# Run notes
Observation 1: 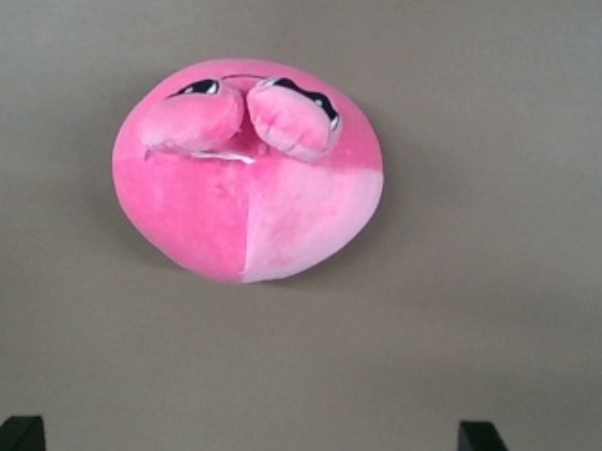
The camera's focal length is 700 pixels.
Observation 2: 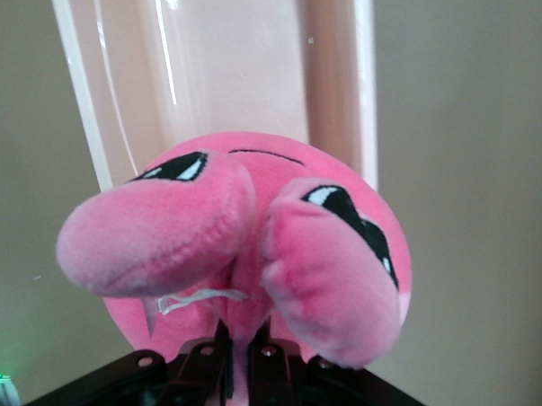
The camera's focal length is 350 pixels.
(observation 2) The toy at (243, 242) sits 11.0 centimeters from the camera.
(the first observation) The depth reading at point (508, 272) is 57.7 centimeters.
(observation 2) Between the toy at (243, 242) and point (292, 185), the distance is 2.5 centimeters.
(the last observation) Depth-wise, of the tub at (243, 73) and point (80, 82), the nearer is point (80, 82).
